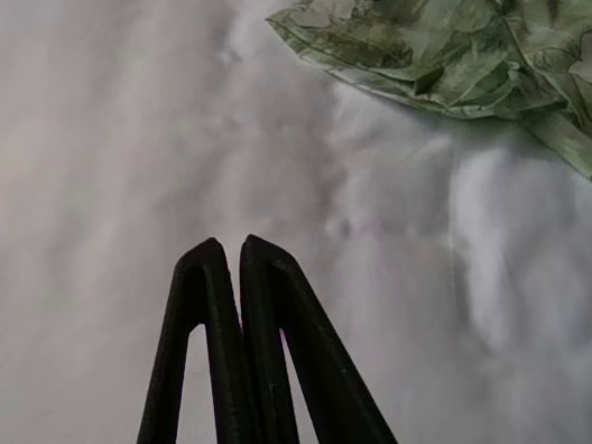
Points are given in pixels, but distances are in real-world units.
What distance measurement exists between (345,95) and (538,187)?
4.59 inches

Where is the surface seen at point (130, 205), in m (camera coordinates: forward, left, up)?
(0.364, 0.084, 0.008)

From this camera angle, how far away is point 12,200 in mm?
355

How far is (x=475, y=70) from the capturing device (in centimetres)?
47.5

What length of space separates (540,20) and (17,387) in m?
0.407

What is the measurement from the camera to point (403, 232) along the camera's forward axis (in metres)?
0.384

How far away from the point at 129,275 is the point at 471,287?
16.4cm

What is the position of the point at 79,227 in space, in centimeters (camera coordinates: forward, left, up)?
(35.0, 10.7, -0.2)

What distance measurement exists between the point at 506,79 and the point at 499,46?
38 mm

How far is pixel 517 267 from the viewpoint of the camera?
0.381 metres

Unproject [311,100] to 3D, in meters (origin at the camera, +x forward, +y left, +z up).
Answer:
(0.437, -0.006, 0.069)

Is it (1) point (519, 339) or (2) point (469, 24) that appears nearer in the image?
(1) point (519, 339)

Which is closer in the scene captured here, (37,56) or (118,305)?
(118,305)

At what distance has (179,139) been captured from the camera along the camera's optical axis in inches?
15.66

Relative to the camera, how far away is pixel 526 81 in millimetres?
461

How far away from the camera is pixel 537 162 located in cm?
42.8

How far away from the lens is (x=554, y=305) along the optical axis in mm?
368

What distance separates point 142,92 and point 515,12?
0.849 ft

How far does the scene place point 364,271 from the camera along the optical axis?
14.30 inches

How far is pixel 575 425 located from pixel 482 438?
0.138 feet

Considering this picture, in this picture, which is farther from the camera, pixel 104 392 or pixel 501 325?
pixel 501 325

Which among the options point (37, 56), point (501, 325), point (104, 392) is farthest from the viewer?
point (37, 56)

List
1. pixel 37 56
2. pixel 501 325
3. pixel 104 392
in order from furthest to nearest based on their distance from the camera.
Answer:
pixel 37 56 > pixel 501 325 > pixel 104 392
